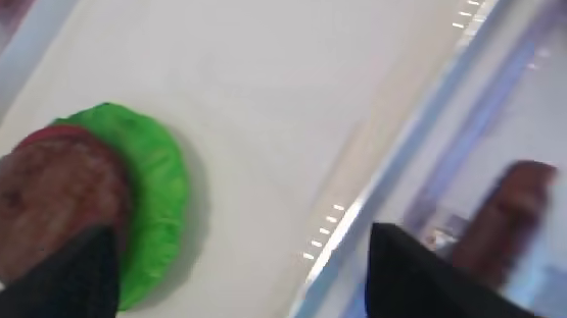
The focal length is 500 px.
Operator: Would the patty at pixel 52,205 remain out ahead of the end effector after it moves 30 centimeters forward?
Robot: No.
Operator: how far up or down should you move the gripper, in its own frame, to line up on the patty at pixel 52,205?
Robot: Down: 5.7 centimeters.
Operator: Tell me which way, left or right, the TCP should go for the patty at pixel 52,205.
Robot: Left.
